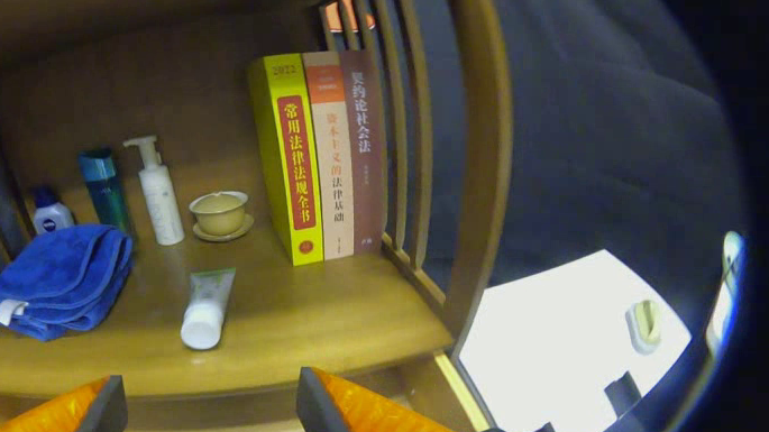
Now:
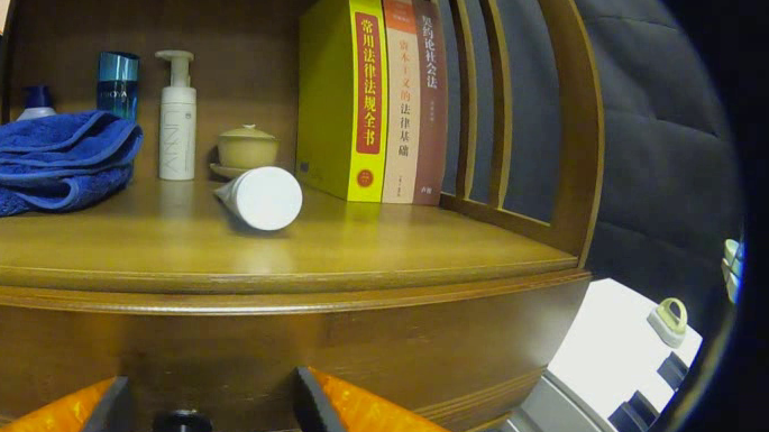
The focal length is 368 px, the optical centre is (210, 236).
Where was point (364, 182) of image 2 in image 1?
[306, 250]
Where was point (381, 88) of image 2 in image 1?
[310, 170]
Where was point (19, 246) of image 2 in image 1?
[79, 375]
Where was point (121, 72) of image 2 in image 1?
[101, 172]
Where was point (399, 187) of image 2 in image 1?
[339, 246]
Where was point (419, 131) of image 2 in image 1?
[353, 196]
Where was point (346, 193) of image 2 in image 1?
[292, 259]
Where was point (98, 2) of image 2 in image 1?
[56, 94]
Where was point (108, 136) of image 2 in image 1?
[104, 256]
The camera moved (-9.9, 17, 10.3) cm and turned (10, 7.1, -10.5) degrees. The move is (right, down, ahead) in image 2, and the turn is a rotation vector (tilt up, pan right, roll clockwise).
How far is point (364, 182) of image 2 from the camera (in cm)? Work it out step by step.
In image 1: (306, 250)
Lens distortion: too large to triangulate
Depth by eye ≈ 33.3 cm
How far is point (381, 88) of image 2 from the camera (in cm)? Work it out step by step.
In image 1: (310, 170)
Lens distortion: too large to triangulate
Depth by eye ≈ 30.8 cm
